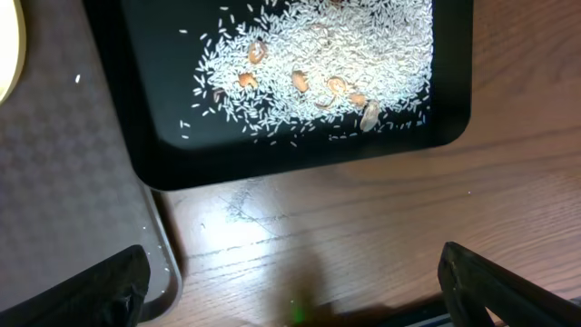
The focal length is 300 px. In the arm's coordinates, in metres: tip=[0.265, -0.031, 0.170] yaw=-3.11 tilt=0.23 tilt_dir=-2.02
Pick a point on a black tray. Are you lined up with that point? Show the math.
Black tray: pixel (150, 54)
Going straight down, the gripper lands at: (267, 156)
Error right in the image: about -0.094 m
Error up in the image: about 0.087 m
Image right, in the arm's axes = (cos(yaw), sin(yaw)) = (cos(-3.11), sin(-3.11)) = (-1.000, -0.032)
Image up, in the arm's axes = (-sin(yaw), cos(yaw)) = (0.032, -1.000)
Move = error right * image right + error up * image up = -0.094 * (-1.000, -0.032) + 0.087 * (0.032, -1.000) = (0.097, -0.084) m
New position = tip + move = (0.265, -0.031) + (0.097, -0.084) = (0.362, -0.115) m
Distance to move = sqrt(0.097^2 + (-0.084)^2) = 0.128 m
Lined up (within 0.02 m)? 0.128 >= 0.02, so no
